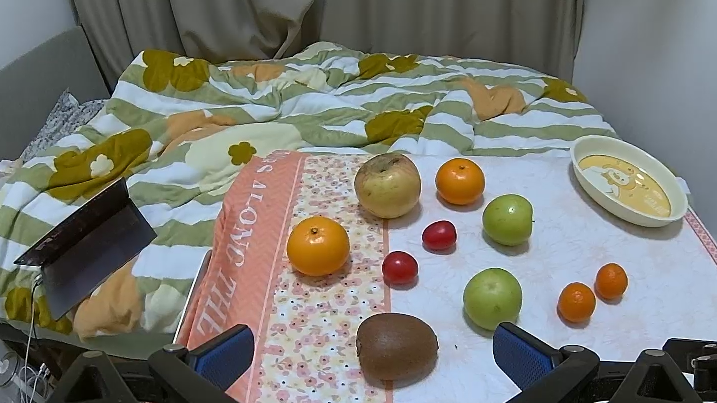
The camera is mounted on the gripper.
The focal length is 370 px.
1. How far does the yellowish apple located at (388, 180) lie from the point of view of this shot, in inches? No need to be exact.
It's about 15 in away.
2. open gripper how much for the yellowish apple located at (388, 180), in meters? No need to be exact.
The yellowish apple located at (388, 180): about 0.07 m.
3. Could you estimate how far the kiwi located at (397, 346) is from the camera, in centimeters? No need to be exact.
It's 26 cm away.
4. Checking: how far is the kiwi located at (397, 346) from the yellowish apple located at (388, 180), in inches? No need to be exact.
Approximately 7 in.
